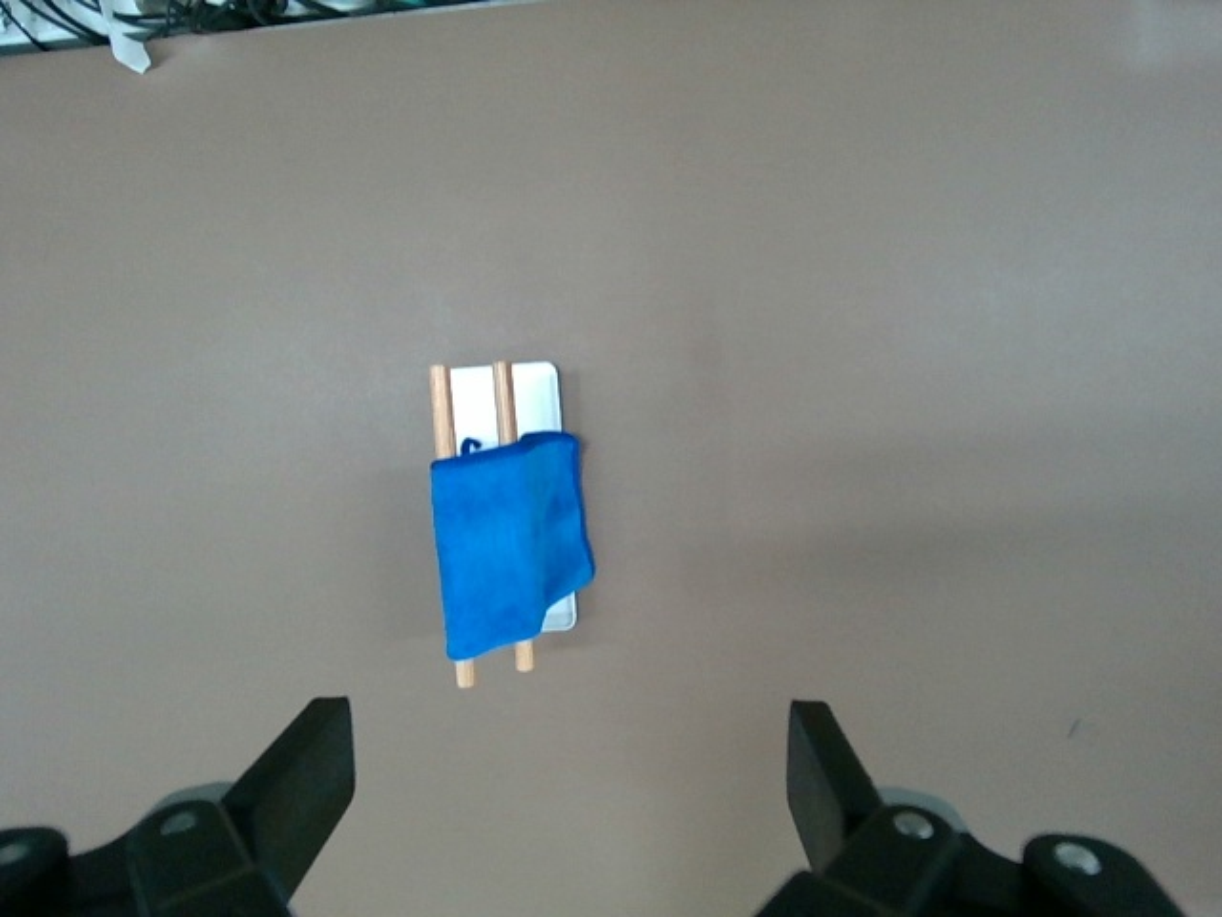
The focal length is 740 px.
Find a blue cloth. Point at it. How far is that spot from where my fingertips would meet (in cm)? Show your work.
Where the fingertips would meet: pixel (570, 746), depth ~ 16.4 cm
Blue cloth: pixel (516, 553), depth ~ 56.1 cm
Forward = object depth - fingertip depth = 56.1 - 16.4 = 39.7 cm
Right of the fingertips ~ -6.6 cm
Down from the fingertips ~ 0.3 cm
Straight-line distance = sqrt(forward**2 + right**2 + down**2) = sqrt(39.7**2 + (-6.6)**2 + 0.3**2) = 40.2 cm
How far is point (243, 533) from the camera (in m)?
0.684
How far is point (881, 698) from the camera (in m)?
0.673
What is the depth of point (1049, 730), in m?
0.670
